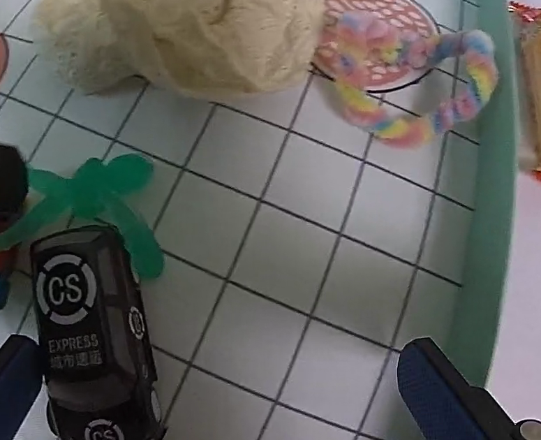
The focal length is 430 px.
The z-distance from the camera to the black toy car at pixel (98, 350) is 0.102m.
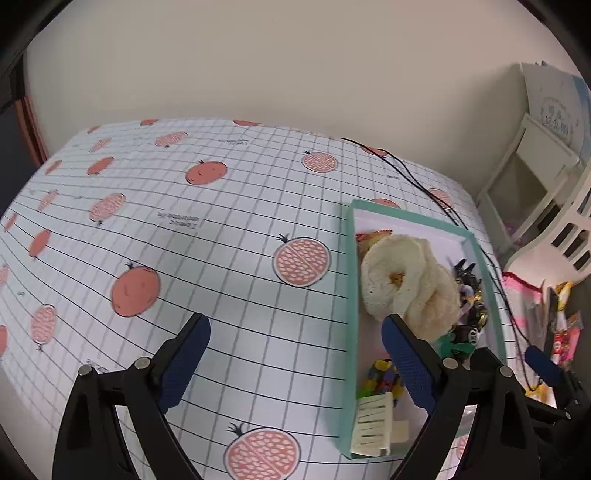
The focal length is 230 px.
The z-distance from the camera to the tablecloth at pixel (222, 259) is 0.249m.
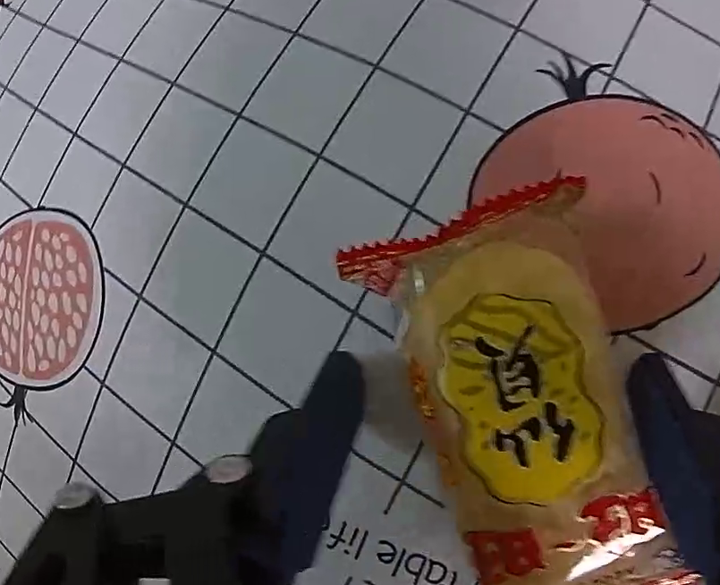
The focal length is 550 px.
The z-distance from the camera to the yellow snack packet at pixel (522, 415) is 0.099m.
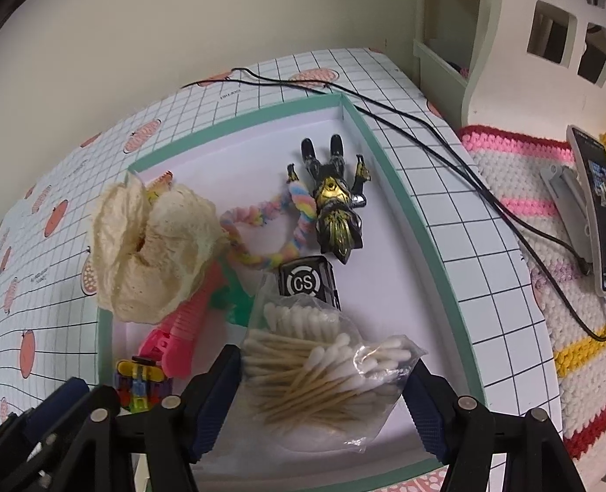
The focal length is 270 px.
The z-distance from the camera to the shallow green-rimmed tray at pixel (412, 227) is 0.159m.
